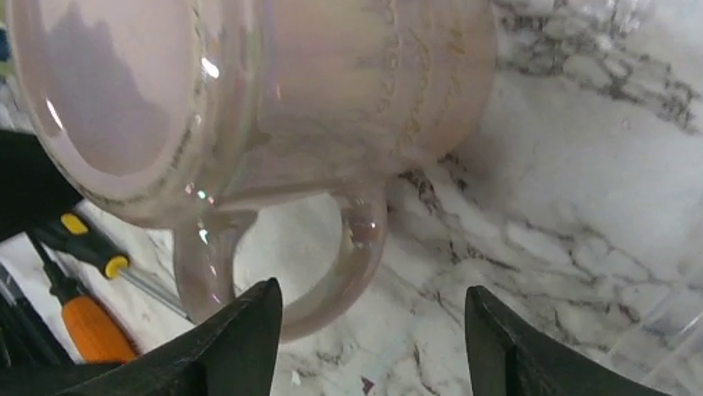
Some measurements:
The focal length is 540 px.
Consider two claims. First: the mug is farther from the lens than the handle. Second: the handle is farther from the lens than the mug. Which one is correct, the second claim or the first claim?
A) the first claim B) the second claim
B

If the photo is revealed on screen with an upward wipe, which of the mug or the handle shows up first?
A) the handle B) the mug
A

